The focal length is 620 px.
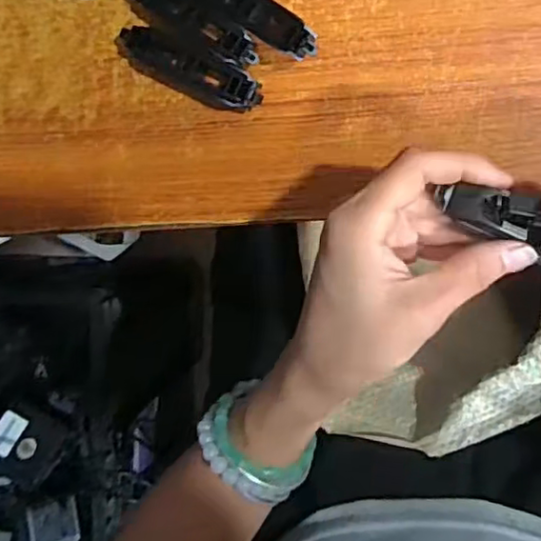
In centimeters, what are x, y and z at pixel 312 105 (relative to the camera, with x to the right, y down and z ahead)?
(2.4, -9.0, 32.5)

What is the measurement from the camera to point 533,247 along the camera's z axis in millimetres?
244

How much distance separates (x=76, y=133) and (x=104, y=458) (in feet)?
1.53

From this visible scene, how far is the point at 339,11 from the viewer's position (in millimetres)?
314

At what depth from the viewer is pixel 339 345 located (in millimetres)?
253

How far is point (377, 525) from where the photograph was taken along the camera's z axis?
1.205 feet

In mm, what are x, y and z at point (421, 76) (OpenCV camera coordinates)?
(80, -103, 308)

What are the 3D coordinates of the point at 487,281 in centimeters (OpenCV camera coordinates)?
(9.0, 0.3, 24.6)

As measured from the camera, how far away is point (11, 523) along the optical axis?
2.699ft

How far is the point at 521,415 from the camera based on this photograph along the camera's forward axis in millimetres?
370

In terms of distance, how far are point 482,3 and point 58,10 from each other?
23.7cm

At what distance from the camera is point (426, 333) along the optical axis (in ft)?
0.81

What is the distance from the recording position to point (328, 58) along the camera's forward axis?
0.32 m

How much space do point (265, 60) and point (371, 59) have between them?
0.192 ft

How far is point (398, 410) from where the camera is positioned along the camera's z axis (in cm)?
41.4
